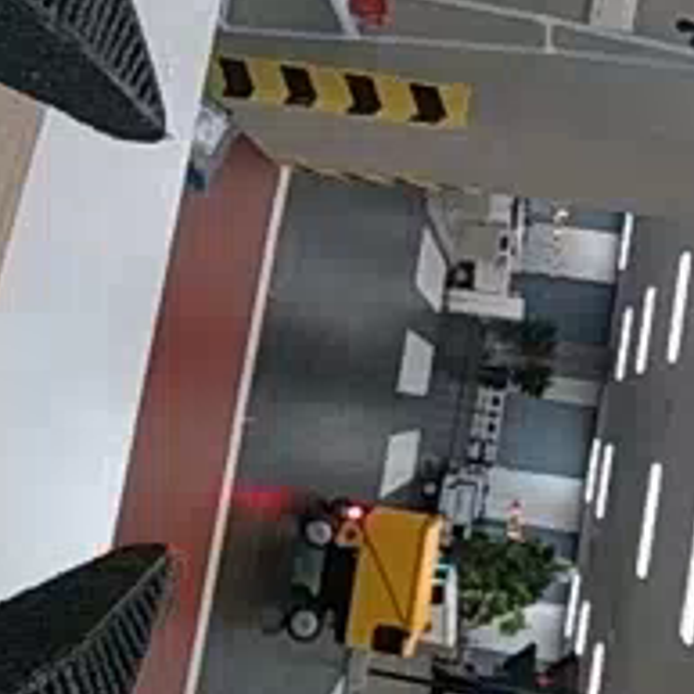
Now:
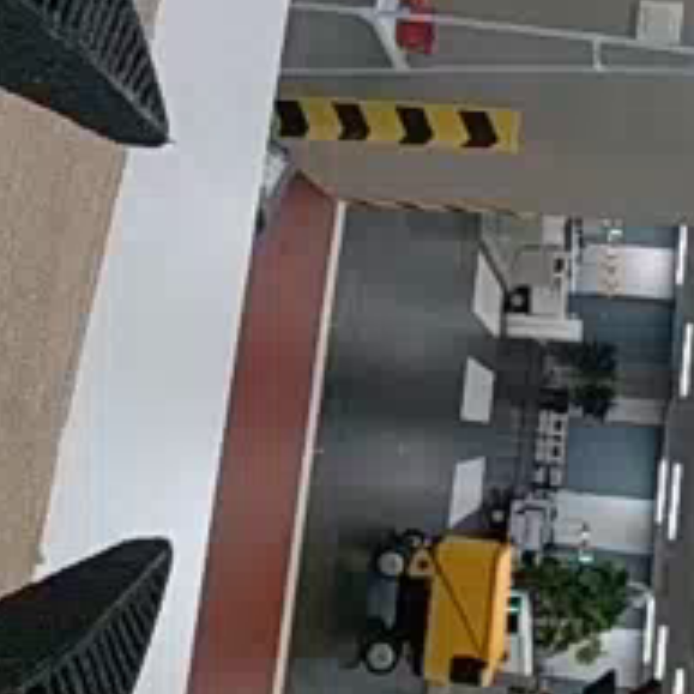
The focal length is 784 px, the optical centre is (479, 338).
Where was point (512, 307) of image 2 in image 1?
[455, 282]
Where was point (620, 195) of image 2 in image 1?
[569, 181]
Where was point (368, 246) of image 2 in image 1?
[311, 214]
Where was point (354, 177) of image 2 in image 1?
[298, 144]
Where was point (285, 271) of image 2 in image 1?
[224, 233]
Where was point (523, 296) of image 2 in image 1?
[466, 272]
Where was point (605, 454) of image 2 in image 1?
[540, 432]
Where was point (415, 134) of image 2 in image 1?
[363, 104]
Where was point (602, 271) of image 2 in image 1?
[547, 251]
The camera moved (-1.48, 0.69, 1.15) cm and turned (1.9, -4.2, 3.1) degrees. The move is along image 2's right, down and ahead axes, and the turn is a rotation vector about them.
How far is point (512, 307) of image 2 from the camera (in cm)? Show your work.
In image 1: (455, 282)
Lens distortion: small
Without the rotation = (455, 282) rotated by (-1.9, 4.2, -3.1) degrees = (510, 308)
Parallax in x = 510 - 512 = -2 px, too small to triangulate
Depth: about 950.9 cm
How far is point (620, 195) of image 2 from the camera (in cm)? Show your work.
In image 1: (569, 181)
Lens distortion: small
Without the rotation = (569, 181) rotated by (-1.9, 4.2, -3.1) degrees = (619, 200)
Parallax in y = 200 - 195 = 5 px, too small to triangulate
Depth: about 260.0 cm
